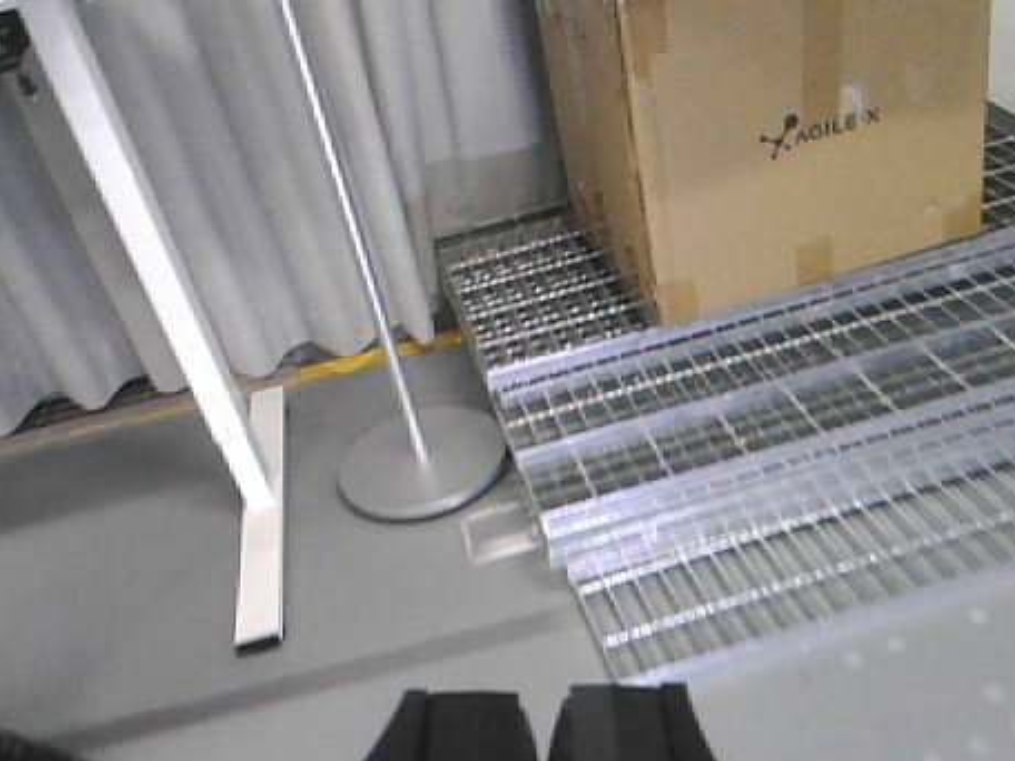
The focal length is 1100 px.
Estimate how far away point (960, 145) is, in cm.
145.6
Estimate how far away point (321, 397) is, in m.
1.938
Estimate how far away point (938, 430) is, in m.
1.400
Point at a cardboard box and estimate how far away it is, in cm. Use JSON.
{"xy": [762, 145], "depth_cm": 138.3}
